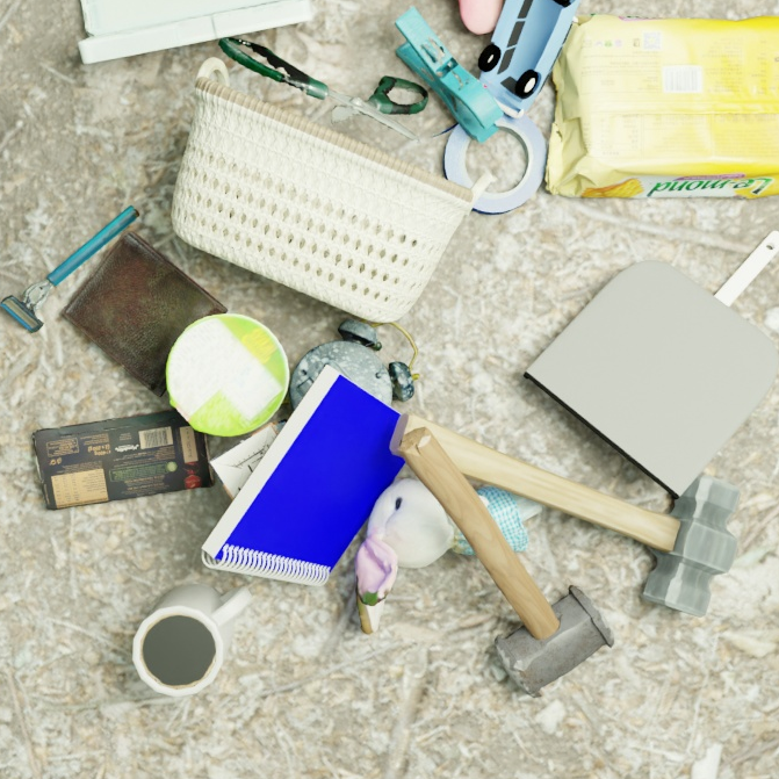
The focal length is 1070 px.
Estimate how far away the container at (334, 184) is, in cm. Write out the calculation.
Edges: (186, 141), (435, 270)
Physical span: about 23.0 cm
Span in the image = sqrt((435 - 186)^2 + (270 - 141)^2) = 280 px
Depth = focal length * physical span / span in the image = 1070 * 23.0 / 280 = 87.9 cm
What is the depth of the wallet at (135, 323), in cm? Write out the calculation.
Edges: (63, 310), (165, 392)
Physical span: about 11.6 cm
Span in the image = sqrt((165 - 63)^2 + (392 - 310)^2) = 131 px
Depth = focal length * physical span / span in the image = 1070 * 11.6 / 131 = 94.7 cm
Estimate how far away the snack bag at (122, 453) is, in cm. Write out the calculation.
Edges: (37, 470), (206, 445)
Physical span: about 15.2 cm
Span in the image = sqrt((206 - 37)^2 + (470 - 445)^2) = 171 px
Depth = focal length * physical span / span in the image = 1070 * 15.2 / 171 = 95.1 cm
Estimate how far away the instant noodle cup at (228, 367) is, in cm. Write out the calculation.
Edges: (165, 374), (289, 374)
Physical span: about 10.5 cm
Span in the image = 289 - 165 = 124 px
Depth = focal length * physical span / span in the image = 1070 * 10.5 / 124 = 90.6 cm
